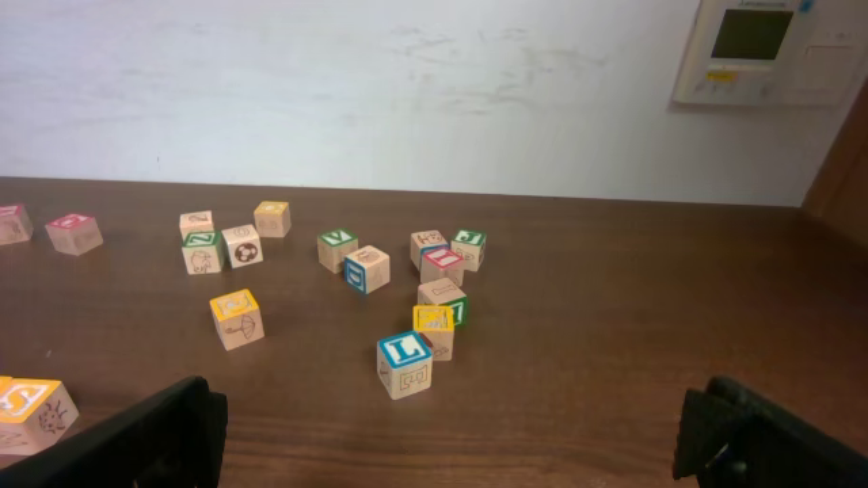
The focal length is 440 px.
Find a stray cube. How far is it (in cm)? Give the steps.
Location: (404, 363)
Edge pixels: (396, 337), (414, 392)
Span in the image = √((414 − 396)² + (392 − 337)²) = 58 px
Physical span ≈ 4.0 cm
Depth = focal length × physical span ÷ span in the image = 440 × 4.0 ÷ 58 = 30.3 cm
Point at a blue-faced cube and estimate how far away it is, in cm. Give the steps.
Location: (366, 262)
Edge pixels: (345, 280), (388, 258)
Span in the image = √((388 − 345)² + (280 − 258)²) = 48 px
Physical span ≈ 4.6 cm
Depth = focal length × physical span ÷ span in the image = 440 × 4.6 ÷ 48 = 42.2 cm
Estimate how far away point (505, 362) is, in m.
0.34
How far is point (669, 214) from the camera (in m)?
0.60
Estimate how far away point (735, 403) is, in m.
0.08
